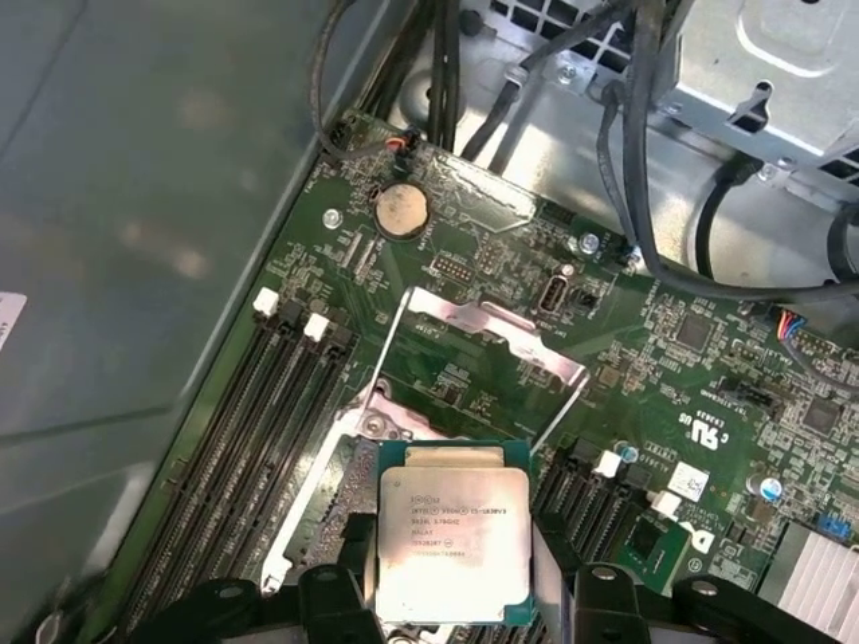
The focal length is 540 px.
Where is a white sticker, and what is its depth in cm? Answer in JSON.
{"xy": [687, 482], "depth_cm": 20.3}
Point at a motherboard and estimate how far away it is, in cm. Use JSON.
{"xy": [695, 446], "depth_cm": 20.4}
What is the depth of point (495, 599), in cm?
15.0
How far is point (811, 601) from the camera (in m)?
0.19
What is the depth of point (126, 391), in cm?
16.1
